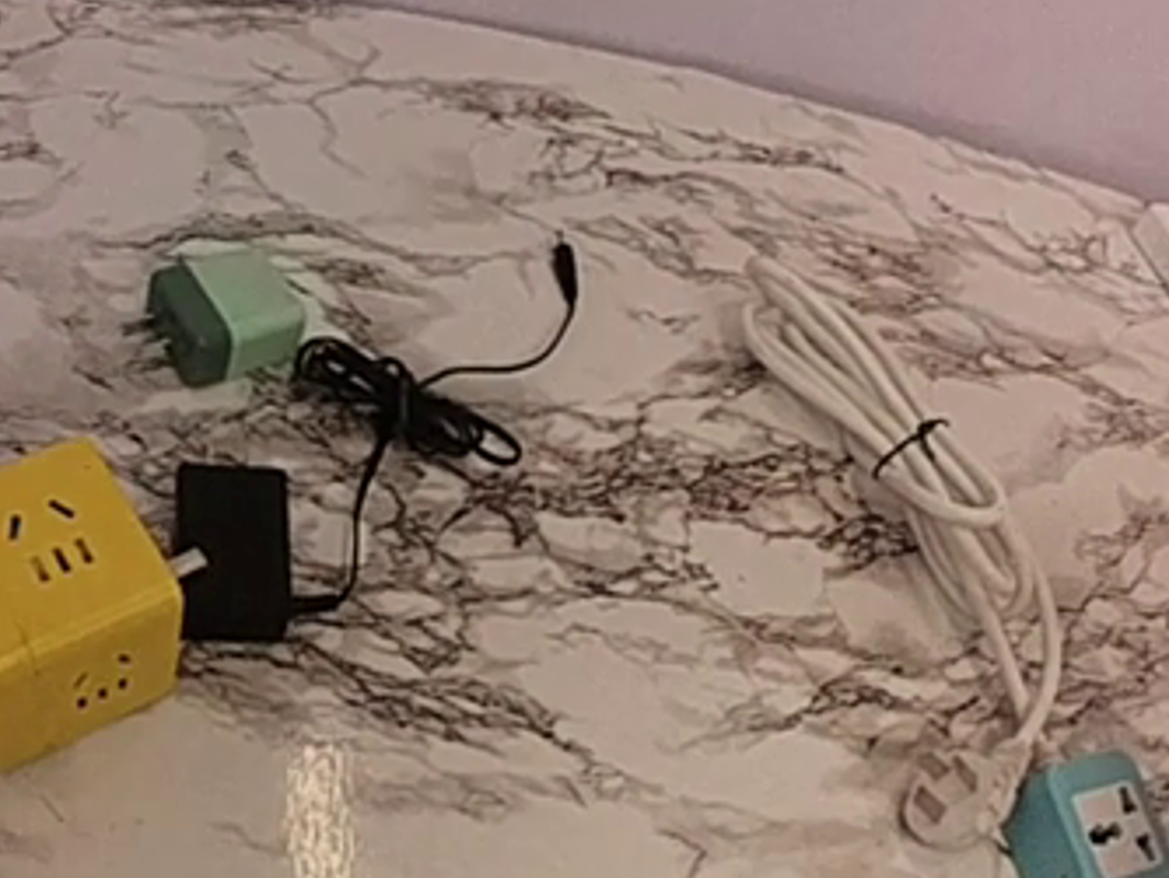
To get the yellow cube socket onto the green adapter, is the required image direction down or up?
Up
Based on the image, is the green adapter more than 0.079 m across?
No
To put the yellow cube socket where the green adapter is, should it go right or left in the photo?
Right
